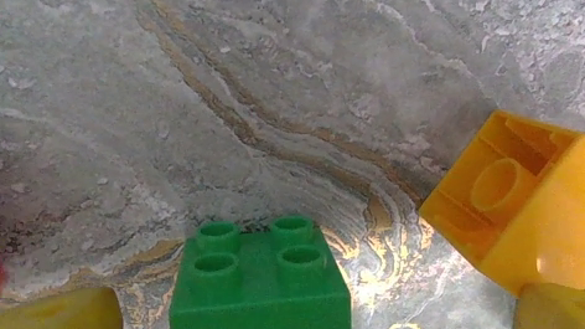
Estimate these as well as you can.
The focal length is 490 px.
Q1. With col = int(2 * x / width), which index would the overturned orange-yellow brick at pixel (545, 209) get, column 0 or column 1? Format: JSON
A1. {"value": "column 1"}

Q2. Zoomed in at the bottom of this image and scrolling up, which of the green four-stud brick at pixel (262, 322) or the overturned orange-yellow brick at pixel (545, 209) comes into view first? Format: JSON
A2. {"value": "the green four-stud brick"}

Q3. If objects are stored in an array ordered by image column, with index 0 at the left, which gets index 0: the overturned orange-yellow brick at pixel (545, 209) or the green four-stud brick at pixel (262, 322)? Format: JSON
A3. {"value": "the green four-stud brick"}

